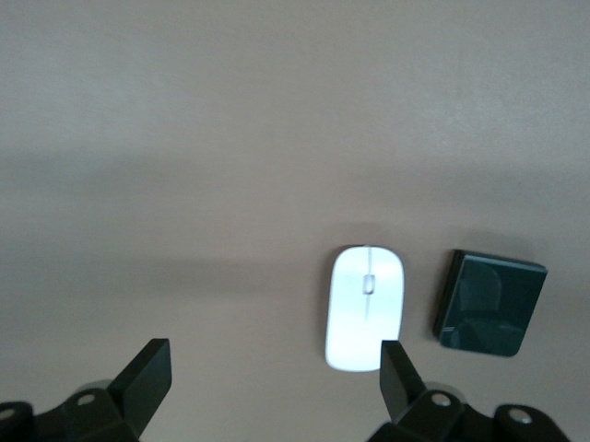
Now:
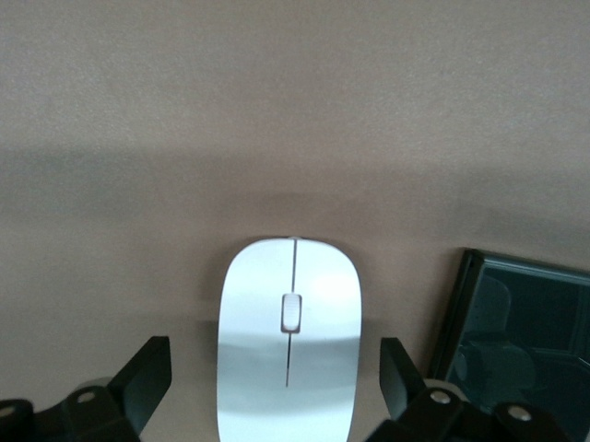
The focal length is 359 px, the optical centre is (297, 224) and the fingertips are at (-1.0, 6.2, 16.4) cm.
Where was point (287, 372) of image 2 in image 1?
[366, 314]
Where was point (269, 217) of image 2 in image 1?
[352, 235]
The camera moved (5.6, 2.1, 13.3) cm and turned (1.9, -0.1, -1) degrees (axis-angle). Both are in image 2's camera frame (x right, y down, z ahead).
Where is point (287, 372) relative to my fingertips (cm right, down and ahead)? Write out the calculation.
In image 1: (366, 314)
Lens distortion: small
Without the rotation = (366, 314) rotated by (-1.9, 0.1, 1) degrees = (366, 328)
Disparity in x = 366 - 287 = 79 px
Pixels from centre = 366 - 297 = 69 px
Depth = (focal length × move right - pixels from centre × move ahead) / disparity = (359 × 5.6 - 69 × 13.3) / 79 = (2010.4 - 917.7) / 79 = 1092.7 / 79 = 13.8 cm
Right of the camera = (x - centre x) × depth / focal length = (287 - 297) × 13.8 / 359 = -0.4 cm
Down from the camera = (y - centre y) × depth / focal length = (372 - 224) × 13.8 / 359 = 5.7 cm
Offset = (right, down, depth) - fingertips = (-0.4, 5.7, 13.8) - (-1.0, 6.2, 16.4) = (0.6, -0.5, -2.6) cm
Would the fingertips close on that exact spot? maybe
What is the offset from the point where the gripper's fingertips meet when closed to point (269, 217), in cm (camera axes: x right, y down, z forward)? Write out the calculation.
In image 1: (352, 235)
Lens distortion: small
Without the rotation = (352, 235) rotated by (-1.9, 0.1, 1) degrees = (352, 248)
Disparity in x = 352 - 269 = 83 px
Pixels from centre = 352 - 297 = 55 px
Depth = (focal length × move right - pixels from centre × move ahead) / disparity = (359 × 5.6 - 55 × 13.3) / 83 = (2010.4 - 731.5) / 83 = 1278.9 / 83 = 15.4 cm
Right of the camera = (x - centre x) × depth / focal length = (269 - 297) × 15.4 / 359 = -1.2 cm
Down from the camera = (y - centre y) × depth / focal length = (217 - 224) × 15.4 / 359 = -0.3 cm
Offset = (right, down, depth) - fingertips = (-1.2, -0.3, 15.4) - (-1.0, 6.2, 16.4) = (-0.2, -6.5, -1.0) cm
Would the fingertips close on that exact spot? no
